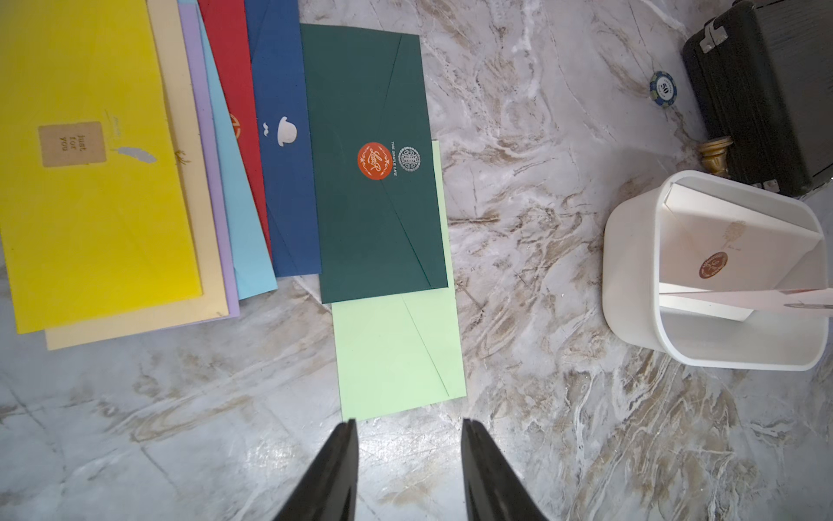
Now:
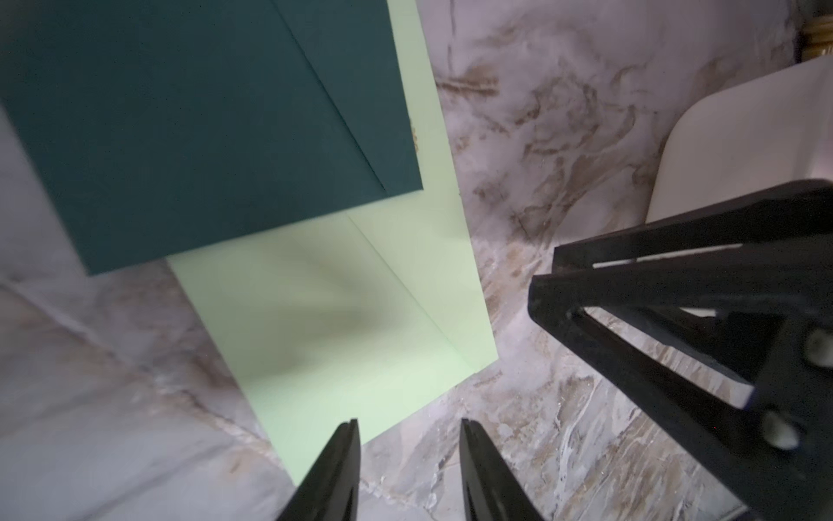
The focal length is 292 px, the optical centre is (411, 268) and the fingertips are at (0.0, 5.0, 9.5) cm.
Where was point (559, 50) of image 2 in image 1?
[528, 196]
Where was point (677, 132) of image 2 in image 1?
[610, 222]
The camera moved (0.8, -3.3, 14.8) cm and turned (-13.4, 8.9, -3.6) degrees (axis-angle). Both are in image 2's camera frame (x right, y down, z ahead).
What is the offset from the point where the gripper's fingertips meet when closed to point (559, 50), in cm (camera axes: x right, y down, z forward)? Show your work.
Same point in image 1: (528, 196)
Lens distortion: small
Without the rotation = (528, 196) rotated by (13.4, -8.9, 3.6) degrees = (492, 130)
Shift in y = 130 − 50 = 80 px
Pixels from centre = 130 − 268 = -138 px
Depth = (focal length × move down − pixels from centre × move ahead) ÷ shift = (292 × (-3.3) − (-138) × 14.8) ÷ 80 = (-963.6 − (-2042.4)) ÷ 80 = 1078.8 ÷ 80 = 13.5 cm
Right of the camera ≈ 6.8 cm
Down from the camera ≈ -9.5 cm
From the fingertips = (right, down, depth) − fingertips = (6.8, -9.5, 13.5) − (0.0, 5.0, 9.5) = (6.8, -14.5, 4.0) cm
Between the fingers? no
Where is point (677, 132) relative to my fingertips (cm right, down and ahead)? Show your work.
Same point in image 1: (610, 222)
Lens distortion: small
Without the rotation = (610, 222) rotated by (13.4, -8.9, 3.6) degrees = (563, 167)
Shift in x = 563 − 677 = -114 px
Pixels from centre = 563 − 411 = 152 px
Depth = (focal length × move right − pixels from centre × move ahead) ÷ shift = (292 × 0.8 − 152 × 14.8) ÷ (-114) = (233.6 − 2249.6) ÷ (-114) = -2016 ÷ (-114) = 17.7 cm
Right of the camera ≈ 16.1 cm
Down from the camera ≈ -7.7 cm
From the fingertips = (right, down, depth) − fingertips = (16.1, -7.7, 17.7) − (0.0, 5.0, 9.5) = (16.1, -12.7, 8.2) cm
Between the fingers? no
